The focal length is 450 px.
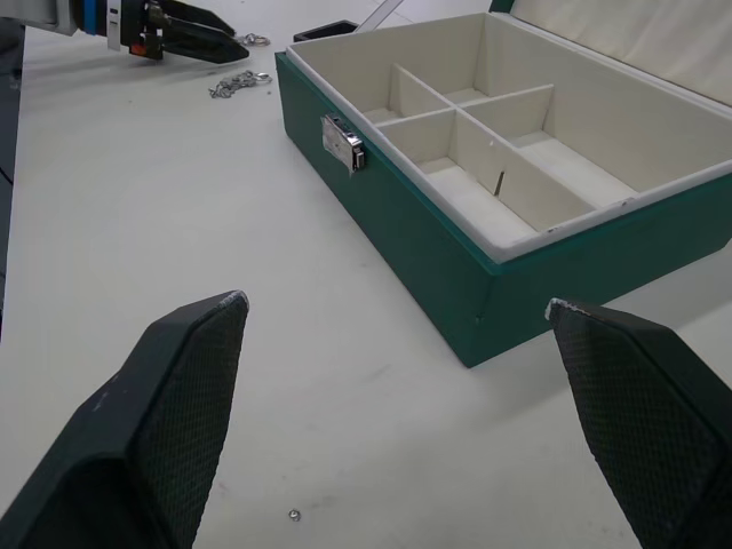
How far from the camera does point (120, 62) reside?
1.378 feet

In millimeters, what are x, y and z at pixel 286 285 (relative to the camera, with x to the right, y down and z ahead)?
(-38, 6, 219)

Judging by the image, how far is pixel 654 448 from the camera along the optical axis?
0.223ft

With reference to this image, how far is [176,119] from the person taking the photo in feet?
1.11

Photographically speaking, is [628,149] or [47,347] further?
[628,149]

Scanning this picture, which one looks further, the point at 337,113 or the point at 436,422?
the point at 337,113

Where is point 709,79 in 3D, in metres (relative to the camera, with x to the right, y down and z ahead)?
(0.187, -0.105, 0.239)

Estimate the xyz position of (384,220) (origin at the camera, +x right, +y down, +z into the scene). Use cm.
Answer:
(1.0, -2.6, 21.7)

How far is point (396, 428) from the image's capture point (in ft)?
0.55

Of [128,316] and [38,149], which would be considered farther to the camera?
[38,149]

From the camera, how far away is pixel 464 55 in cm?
34.1

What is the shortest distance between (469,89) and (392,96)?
0.07 m

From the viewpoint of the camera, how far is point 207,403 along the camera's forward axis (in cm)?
7.6

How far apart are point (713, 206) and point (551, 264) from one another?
9.2 cm

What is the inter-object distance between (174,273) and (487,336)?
152mm

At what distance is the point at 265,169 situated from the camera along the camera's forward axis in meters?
0.29

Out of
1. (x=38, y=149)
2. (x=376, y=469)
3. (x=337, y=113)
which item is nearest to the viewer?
(x=376, y=469)

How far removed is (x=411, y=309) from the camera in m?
0.21

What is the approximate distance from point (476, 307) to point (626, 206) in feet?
0.22

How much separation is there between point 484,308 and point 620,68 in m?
0.20

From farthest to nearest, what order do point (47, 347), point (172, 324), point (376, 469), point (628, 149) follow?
1. point (628, 149)
2. point (47, 347)
3. point (376, 469)
4. point (172, 324)

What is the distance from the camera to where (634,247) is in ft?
0.59

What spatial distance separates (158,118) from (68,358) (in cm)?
21.9
